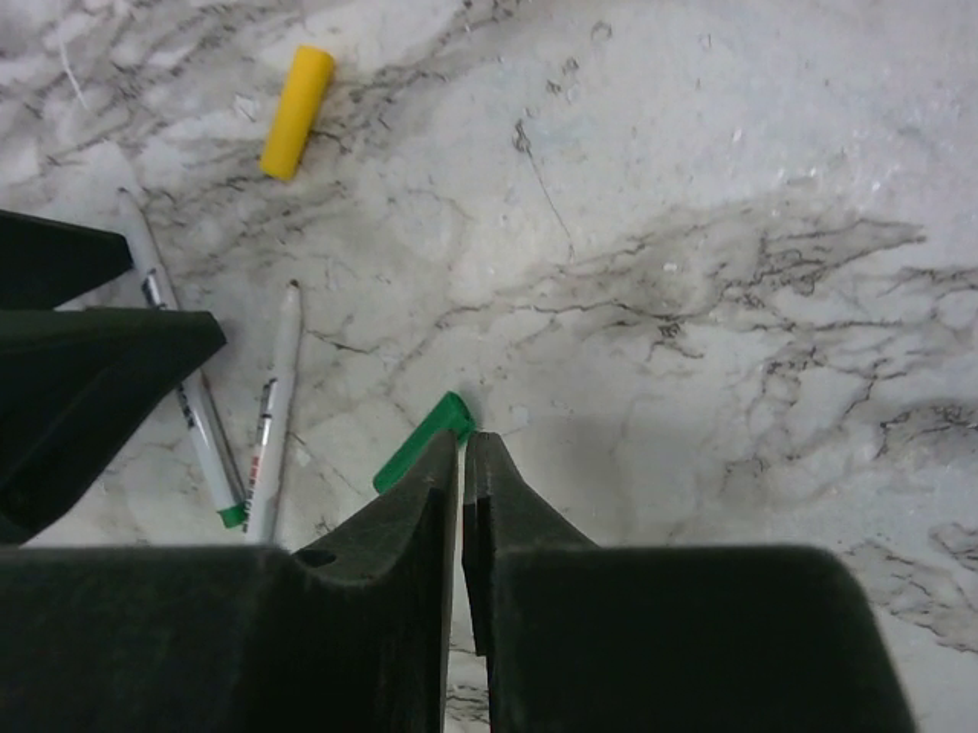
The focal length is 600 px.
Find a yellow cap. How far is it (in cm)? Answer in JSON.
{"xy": [310, 72], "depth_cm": 18.6}
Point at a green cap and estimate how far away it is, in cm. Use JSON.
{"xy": [450, 416], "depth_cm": 19.1}
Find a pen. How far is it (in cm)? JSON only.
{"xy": [194, 400], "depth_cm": 22.4}
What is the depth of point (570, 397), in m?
0.18
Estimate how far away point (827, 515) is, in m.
0.17
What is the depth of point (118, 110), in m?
0.22
